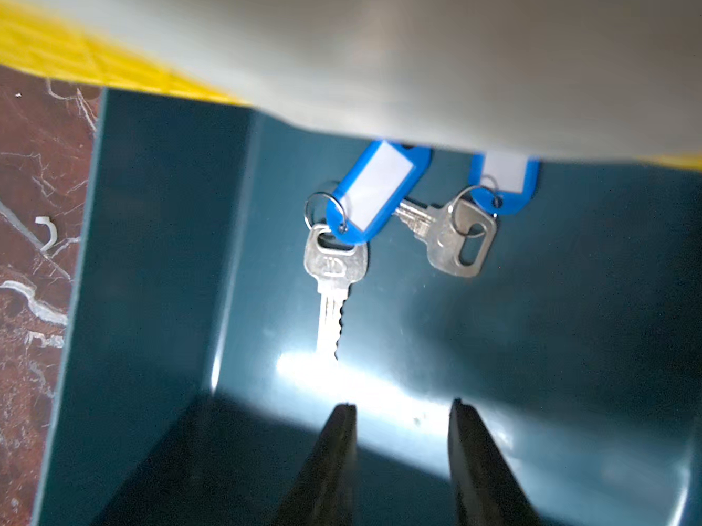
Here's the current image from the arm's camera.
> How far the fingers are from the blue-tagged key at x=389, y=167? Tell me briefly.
Straight-line range from the fingertips to the blue-tagged key at x=389, y=167: 7.9 cm.
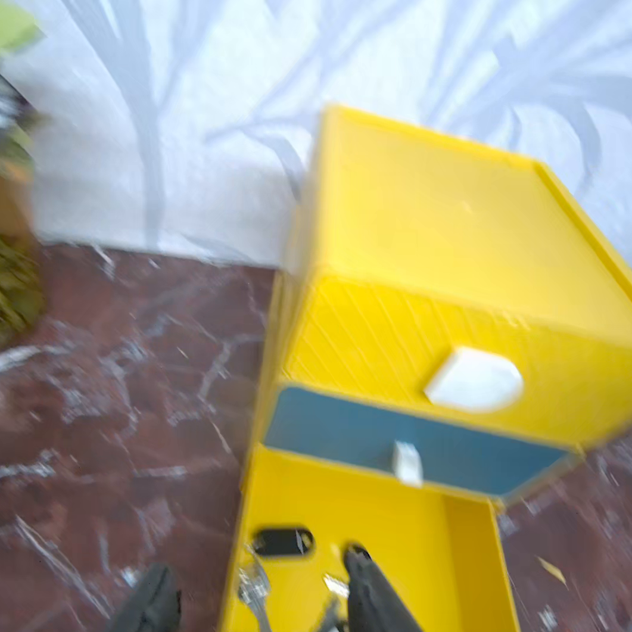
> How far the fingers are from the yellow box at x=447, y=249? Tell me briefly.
Straight-line range from the fingertips to the yellow box at x=447, y=249: 18.0 cm.
